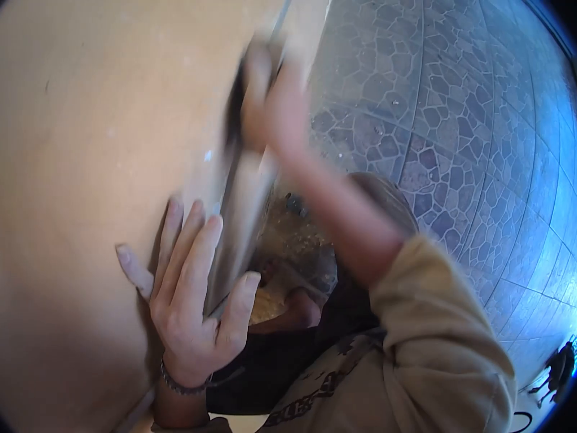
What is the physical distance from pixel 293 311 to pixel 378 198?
14.10 inches

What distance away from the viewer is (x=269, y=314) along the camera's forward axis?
25.90 inches

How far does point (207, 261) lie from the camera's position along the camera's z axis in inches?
5.44

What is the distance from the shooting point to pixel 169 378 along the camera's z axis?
5.89 inches

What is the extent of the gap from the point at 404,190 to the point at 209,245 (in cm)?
52.8

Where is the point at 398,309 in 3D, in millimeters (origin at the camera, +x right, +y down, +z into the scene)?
(111, 92, 187)

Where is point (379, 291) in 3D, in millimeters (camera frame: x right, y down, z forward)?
(105, 85, 227)

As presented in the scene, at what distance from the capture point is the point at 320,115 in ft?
1.697

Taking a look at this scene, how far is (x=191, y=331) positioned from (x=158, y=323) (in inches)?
1.18

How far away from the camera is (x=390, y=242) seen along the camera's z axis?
0.744ft

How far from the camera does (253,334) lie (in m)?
0.357

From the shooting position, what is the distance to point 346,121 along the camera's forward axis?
0.512m

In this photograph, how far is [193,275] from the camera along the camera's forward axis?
0.131m

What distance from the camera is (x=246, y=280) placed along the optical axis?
0.523ft

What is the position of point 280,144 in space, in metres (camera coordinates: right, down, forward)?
(-0.007, -0.069, 0.203)

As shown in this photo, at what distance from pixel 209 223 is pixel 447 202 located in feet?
2.040

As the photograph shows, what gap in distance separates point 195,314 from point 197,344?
0.027m
